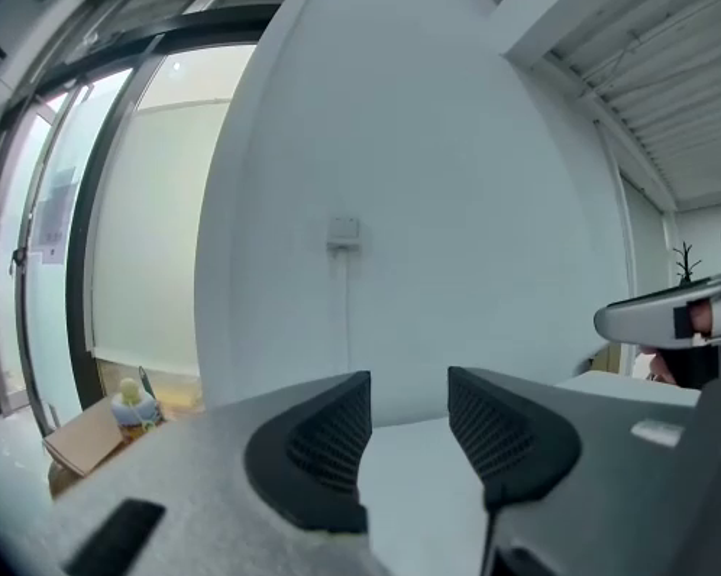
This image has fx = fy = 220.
**Question:** Estimate how far from the lens the spot at pixel (x=439, y=452) is.
[a] 134.6 centimeters [b] 38.9 centimeters [c] 20.9 centimeters [d] 72.4 centimeters
**Answer:** b

**Question:** For this image, determine the depth of the spot at pixel (x=265, y=278).
[a] 37.6 centimeters [b] 53.3 centimeters
**Answer:** b

**Question:** The spot at pixel (x=459, y=152) is how far from the camera?
[a] 92.5 centimeters [b] 60.1 centimeters
**Answer:** b

**Question:** Give me the direct distance from the spot at pixel (x=225, y=217) to the spot at pixel (x=459, y=198).
[a] 135.2 centimeters [b] 32.6 centimeters [c] 66.4 centimeters [d] 275.6 centimeters
**Answer:** c

**Question:** How far back from the lens is the spot at pixel (x=514, y=106)?
[a] 107.5 centimeters [b] 64.0 centimeters
**Answer:** b

